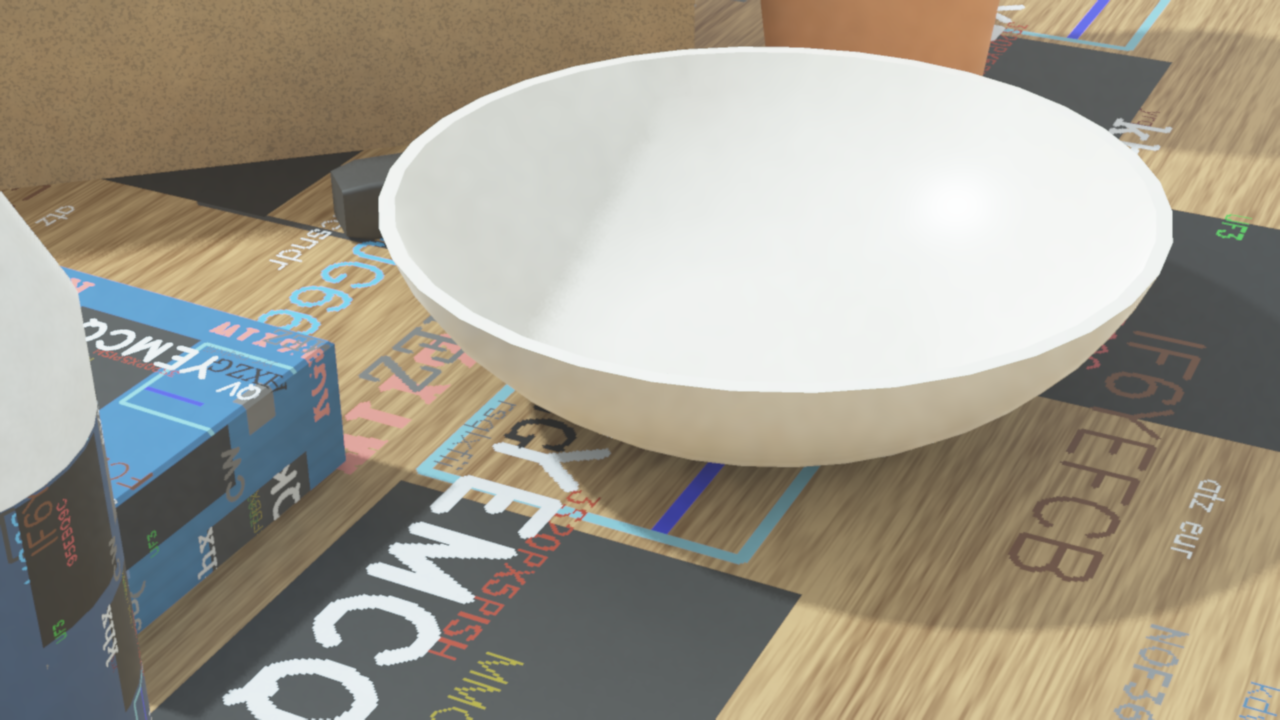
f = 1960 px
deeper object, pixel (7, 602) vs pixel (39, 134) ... pixel (39, 134)
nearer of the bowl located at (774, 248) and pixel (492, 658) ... pixel (492, 658)
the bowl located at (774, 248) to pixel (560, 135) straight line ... 5 cm
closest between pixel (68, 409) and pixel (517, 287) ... pixel (68, 409)
